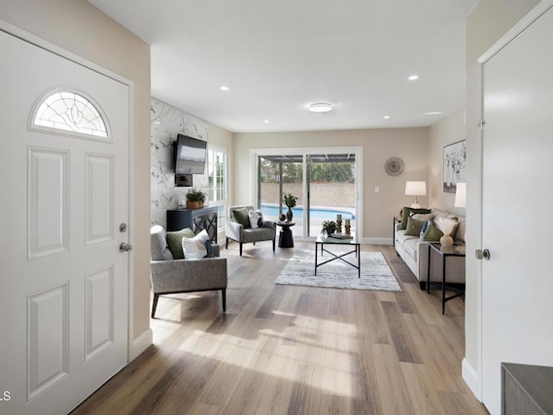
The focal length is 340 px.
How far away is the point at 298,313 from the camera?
3.44 meters

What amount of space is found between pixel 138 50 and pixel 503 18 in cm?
240

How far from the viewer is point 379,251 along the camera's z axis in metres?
6.50

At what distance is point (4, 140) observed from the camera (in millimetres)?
1592

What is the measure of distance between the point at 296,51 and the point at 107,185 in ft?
6.28

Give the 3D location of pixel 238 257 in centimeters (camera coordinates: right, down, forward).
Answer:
(-66, 86, 598)

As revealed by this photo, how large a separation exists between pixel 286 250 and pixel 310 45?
14.2ft

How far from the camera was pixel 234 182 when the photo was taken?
802 cm

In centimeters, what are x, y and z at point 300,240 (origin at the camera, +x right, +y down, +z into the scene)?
(55, 74, 766)

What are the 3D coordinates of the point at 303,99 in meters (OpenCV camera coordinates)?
(0.38, -1.49, 4.74)

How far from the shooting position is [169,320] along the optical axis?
10.7ft

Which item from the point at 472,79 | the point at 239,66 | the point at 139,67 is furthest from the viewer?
the point at 239,66

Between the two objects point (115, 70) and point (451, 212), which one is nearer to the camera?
point (115, 70)

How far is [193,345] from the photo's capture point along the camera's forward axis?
2.75 meters

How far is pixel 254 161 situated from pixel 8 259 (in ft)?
21.0

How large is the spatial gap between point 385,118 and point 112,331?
5.37 m

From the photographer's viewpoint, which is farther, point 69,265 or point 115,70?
point 115,70

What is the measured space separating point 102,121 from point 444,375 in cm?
280

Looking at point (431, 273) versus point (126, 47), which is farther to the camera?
point (431, 273)

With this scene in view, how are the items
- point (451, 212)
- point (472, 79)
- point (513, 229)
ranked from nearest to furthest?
point (513, 229)
point (472, 79)
point (451, 212)

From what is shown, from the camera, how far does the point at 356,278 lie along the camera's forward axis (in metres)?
4.60

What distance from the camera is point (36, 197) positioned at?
177 cm

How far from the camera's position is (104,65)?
88.3 inches
